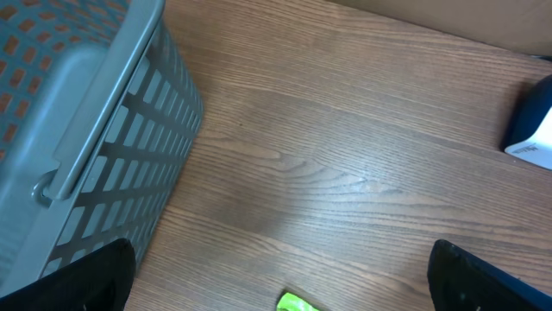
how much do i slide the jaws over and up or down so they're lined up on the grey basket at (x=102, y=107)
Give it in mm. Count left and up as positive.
[94, 30]
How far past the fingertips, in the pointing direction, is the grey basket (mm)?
76
